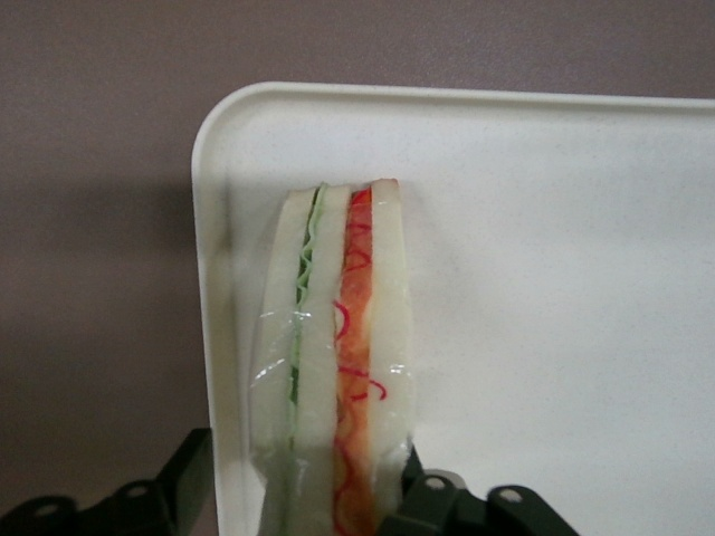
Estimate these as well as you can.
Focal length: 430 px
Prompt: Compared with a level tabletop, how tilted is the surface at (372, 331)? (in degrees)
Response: 45

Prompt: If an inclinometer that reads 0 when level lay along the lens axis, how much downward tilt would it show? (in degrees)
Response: 76

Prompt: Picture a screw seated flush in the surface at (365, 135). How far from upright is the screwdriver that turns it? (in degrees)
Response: 1

